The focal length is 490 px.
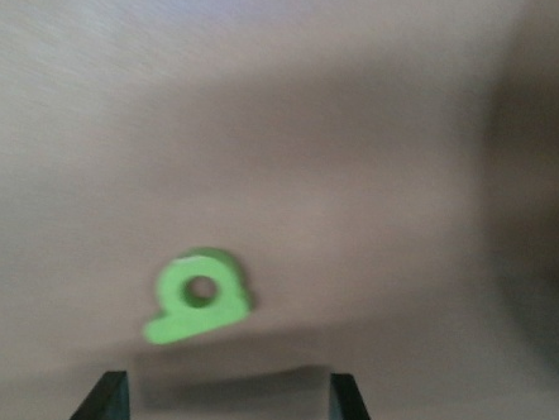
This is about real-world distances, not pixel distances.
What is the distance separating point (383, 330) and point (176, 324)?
65mm

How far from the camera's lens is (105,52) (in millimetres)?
132

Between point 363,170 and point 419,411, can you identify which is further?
point 419,411

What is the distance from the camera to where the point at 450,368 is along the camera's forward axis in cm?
15.8

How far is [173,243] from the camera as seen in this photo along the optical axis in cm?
14.7

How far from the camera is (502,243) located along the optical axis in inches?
5.76

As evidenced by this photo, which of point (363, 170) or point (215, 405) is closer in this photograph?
point (363, 170)

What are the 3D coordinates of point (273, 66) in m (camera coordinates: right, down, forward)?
(-0.002, -0.039, 0.133)

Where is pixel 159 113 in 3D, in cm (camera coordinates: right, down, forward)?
(-3.4, -2.7, 13.7)

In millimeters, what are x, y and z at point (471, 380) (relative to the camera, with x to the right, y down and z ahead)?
(62, 55, 159)

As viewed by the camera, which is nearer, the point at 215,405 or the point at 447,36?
the point at 447,36

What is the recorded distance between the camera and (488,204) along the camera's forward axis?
0.143 meters

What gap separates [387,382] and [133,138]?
0.363ft

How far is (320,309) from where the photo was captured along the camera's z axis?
15.2 centimetres

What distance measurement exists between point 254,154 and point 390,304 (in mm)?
62

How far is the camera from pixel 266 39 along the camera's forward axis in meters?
0.132

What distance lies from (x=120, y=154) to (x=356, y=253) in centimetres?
7.5

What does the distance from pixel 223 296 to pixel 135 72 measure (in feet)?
0.225

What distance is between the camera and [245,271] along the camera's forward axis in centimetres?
14.9

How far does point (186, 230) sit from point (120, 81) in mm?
46

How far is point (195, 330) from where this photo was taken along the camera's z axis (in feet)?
0.489
